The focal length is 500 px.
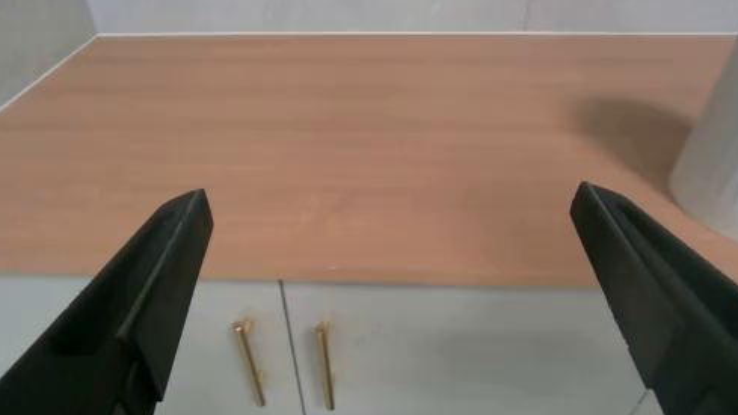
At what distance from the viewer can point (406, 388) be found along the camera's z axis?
1.918ft

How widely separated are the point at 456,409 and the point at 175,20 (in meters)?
0.81

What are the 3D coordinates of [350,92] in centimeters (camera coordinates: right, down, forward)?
(-2.7, -16.5, 70.9)

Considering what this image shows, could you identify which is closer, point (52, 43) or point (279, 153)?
point (279, 153)

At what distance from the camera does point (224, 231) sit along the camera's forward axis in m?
0.46

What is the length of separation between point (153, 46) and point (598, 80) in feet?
2.46

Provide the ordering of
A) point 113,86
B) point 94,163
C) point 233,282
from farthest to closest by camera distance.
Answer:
1. point 113,86
2. point 94,163
3. point 233,282

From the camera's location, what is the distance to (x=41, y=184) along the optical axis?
0.53 metres

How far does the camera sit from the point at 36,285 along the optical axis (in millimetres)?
441

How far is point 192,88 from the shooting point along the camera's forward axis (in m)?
0.72

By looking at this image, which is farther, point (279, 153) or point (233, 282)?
point (279, 153)

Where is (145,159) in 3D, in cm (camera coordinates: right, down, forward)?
(-26.1, -5.6, 56.2)

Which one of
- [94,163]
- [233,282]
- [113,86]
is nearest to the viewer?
[233,282]

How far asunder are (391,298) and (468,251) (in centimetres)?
8.4

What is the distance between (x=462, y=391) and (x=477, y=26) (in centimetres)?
64.2

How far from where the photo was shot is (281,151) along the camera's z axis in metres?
0.58

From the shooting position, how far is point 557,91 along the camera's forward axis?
72.3cm

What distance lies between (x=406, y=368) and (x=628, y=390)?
27.6 cm

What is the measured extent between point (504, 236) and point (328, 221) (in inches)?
6.69

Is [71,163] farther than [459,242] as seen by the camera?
Yes

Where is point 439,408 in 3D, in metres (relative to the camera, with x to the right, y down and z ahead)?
(0.091, 0.260, 0.619)

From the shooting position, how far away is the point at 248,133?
611mm

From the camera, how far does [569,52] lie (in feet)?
2.80
